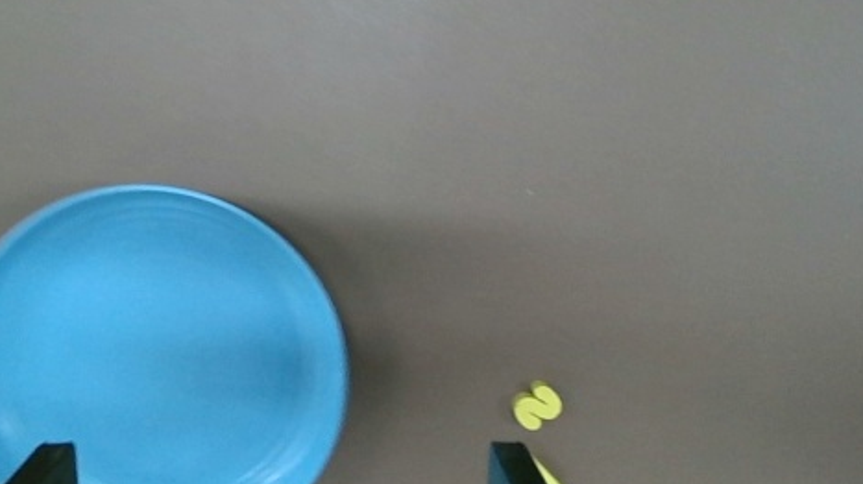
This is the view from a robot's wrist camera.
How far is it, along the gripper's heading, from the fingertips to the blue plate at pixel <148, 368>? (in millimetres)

The blue plate at pixel <148, 368> is 209 millimetres ahead.

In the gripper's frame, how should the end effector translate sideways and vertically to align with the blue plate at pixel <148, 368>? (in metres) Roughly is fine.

To center the blue plate at pixel <148, 368> on the tool axis, the gripper moves 0.09 metres left and 0.05 metres down.

